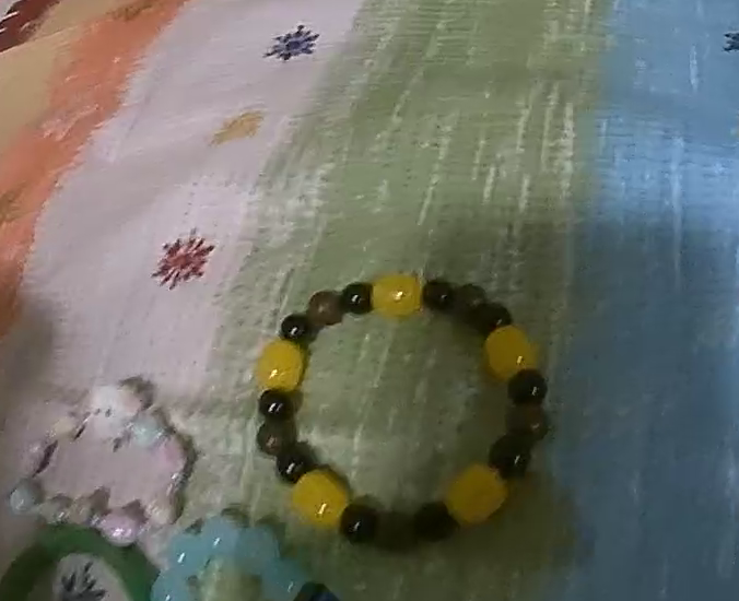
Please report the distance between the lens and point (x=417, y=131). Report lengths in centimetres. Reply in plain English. Looking through the camera, point (x=417, y=131) is about 23.3 cm away.
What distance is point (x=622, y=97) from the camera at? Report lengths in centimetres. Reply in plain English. Looking through the camera, point (x=622, y=97) is about 21.6 cm away.
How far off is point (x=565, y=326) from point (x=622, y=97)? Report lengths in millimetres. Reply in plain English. The straight-line distance between point (x=622, y=97) and point (x=565, y=326) is 96 mm.
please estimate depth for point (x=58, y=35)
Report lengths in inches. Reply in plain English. Measured from the camera, point (x=58, y=35) is 15.8 in away.
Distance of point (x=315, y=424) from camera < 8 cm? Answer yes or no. no
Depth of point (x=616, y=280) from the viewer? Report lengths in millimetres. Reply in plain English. Point (x=616, y=280) has a depth from the camera of 178 mm.
